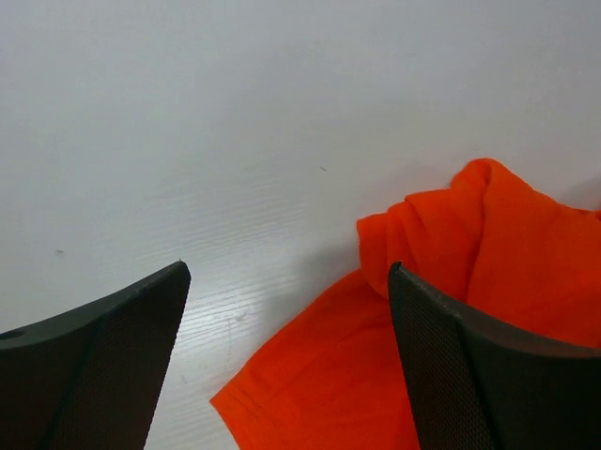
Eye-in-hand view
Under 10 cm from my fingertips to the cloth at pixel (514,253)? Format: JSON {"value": false}
